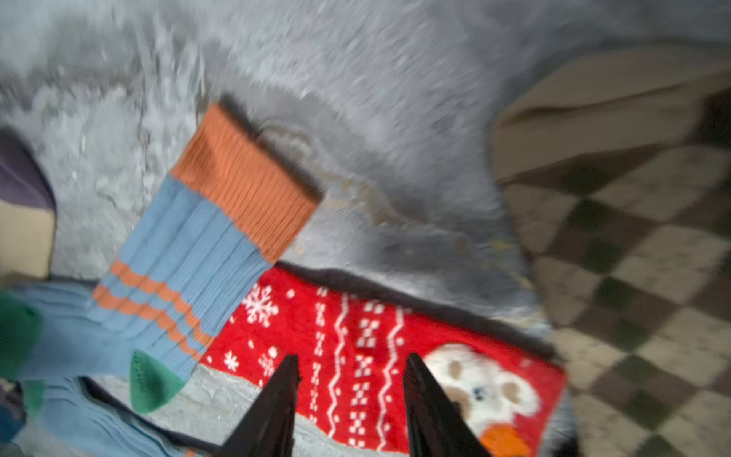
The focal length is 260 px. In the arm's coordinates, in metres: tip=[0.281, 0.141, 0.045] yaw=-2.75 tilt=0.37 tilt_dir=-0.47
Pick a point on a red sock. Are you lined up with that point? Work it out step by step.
Red sock: pixel (354, 338)
Where the gripper would land: (374, 322)
Offset right in the image ≈ -0.010 m
Offset up in the image ≈ -0.009 m
Image right, in the arm's axes = (cos(yaw), sin(yaw)) = (cos(-2.75), sin(-2.75)) = (-0.924, -0.382)
Image up, in the arm's axes = (-sin(yaw), cos(yaw)) = (0.382, -0.924)
Move = offset right * image right + offset up * image up = -0.010 * (-0.924, -0.382) + (-0.009) * (0.382, -0.924) = (0.006, 0.012) m
Target = tip + move = (0.281, 0.141) + (0.006, 0.012) = (0.287, 0.153) m
Distance to move = sqrt(0.006^2 + 0.012^2) = 0.013 m
Lined up (within 0.02 m)? 0.013 < 0.02, so yes
